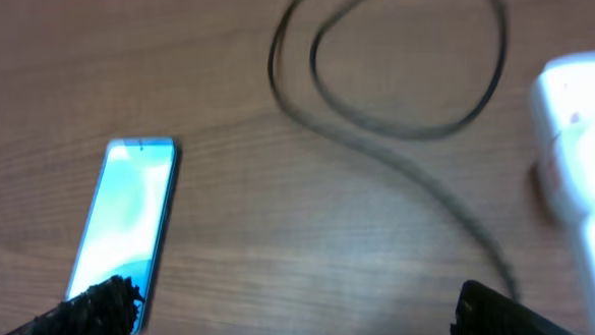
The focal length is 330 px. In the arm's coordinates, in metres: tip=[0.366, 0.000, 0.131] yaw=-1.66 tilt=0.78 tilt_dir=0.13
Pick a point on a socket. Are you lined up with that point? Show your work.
Socket: at (586, 147)
Spot straight below the gripper: (342, 292)
Gap right in the image ≈ 0.139 m
Gap up in the image ≈ 0.076 m
Image right, in the arm's axes = (cos(yaw), sin(yaw)) = (cos(-1.66), sin(-1.66)) = (-0.089, -0.996)
Image up, in the arm's axes = (-sin(yaw), cos(yaw)) = (0.996, -0.089)
Move = gap right · image right + gap up · image up = 0.139 · (-0.089, -0.996) + 0.076 · (0.996, -0.089) = (0.063, -0.145) m
Goal = tip + move = (0.366, 0.000) + (0.063, -0.145) = (0.429, -0.145) m
Length of the move = √(0.063² + (-0.145)²) = 0.158 m
Lined up (within 0.02 m)? 0.158 ≥ 0.02, so no
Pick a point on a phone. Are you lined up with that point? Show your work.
Phone: at (130, 214)
Spot straight below the gripper: (342, 292)
Gap right in the image ≈ -0.179 m
Gap up in the image ≈ 0.061 m
Image right, in the arm's axes = (cos(yaw), sin(yaw)) = (cos(-1.66), sin(-1.66)) = (-0.089, -0.996)
Image up, in the arm's axes = (-sin(yaw), cos(yaw)) = (0.996, -0.089)
Move = gap right · image right + gap up · image up = -0.179 · (-0.089, -0.996) + 0.061 · (0.996, -0.089) = (0.077, 0.173) m
Goal = tip + move = (0.366, 0.000) + (0.077, 0.173) = (0.443, 0.173) m
Length of the move = √(0.077² + 0.173²) = 0.189 m
Lined up (within 0.02 m)? 0.189 ≥ 0.02, so no
